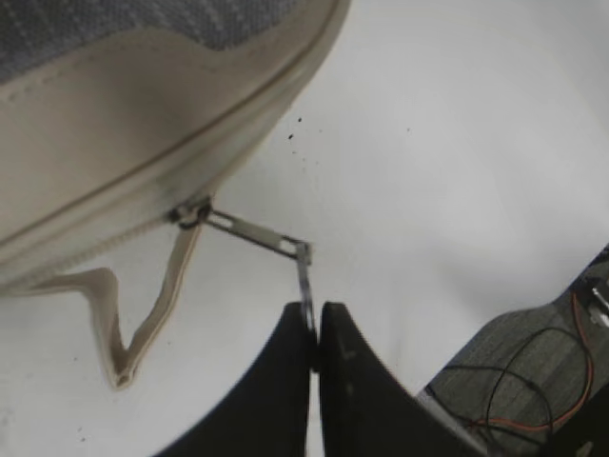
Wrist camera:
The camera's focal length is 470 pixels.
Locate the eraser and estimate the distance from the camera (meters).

not in this picture

At which pixel can you see the zipper, and how far away, in meters?

193,211, 0.249 m

Guess how far pixel 599,245 is from the lens.

0.341 m

